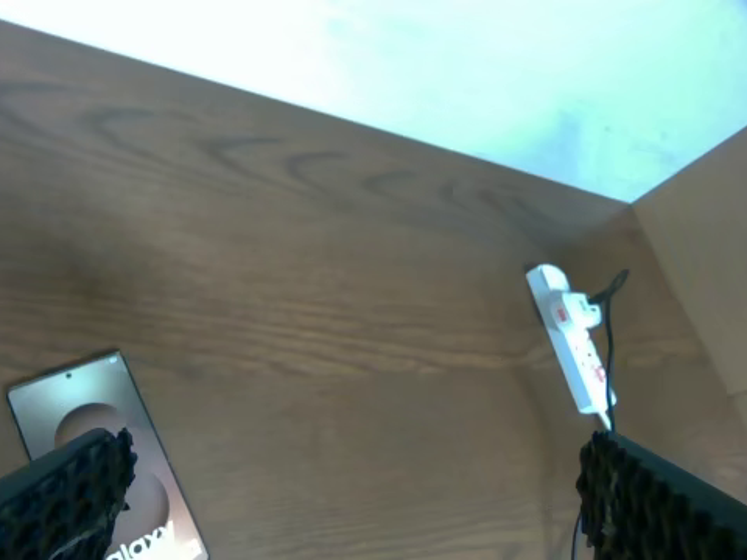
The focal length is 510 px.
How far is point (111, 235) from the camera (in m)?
0.42
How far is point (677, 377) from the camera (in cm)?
81.8
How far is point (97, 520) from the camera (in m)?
0.09
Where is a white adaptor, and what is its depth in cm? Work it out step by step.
Pixel: (568, 313)
Opposite edges: (551, 264), (607, 406)
Apparent size = sqrt((607 - 551)^2 + (406 - 264)^2) = 153 px
True size: about 20.1 cm
Distance = focal length * true size / apparent size = 510 * 20.1 / 153 = 67.0 cm
